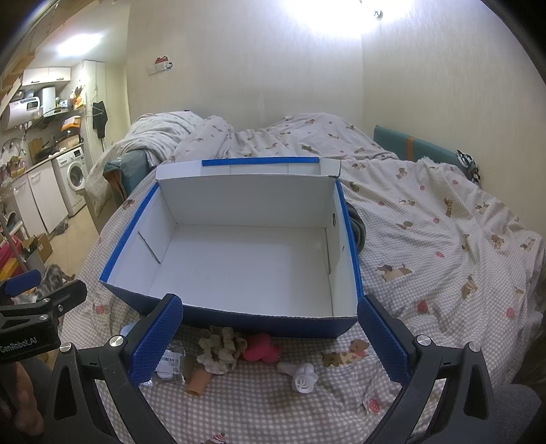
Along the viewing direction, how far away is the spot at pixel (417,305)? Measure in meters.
roughly 0.275 meters

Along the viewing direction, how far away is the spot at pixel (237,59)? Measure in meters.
roughly 1.265 meters

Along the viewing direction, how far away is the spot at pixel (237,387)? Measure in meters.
roughly 0.210 meters

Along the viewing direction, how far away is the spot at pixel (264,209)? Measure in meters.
roughly 0.398 meters

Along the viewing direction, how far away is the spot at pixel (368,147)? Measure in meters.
roughly 1.132 meters

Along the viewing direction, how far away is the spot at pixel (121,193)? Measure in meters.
roughly 0.536 meters

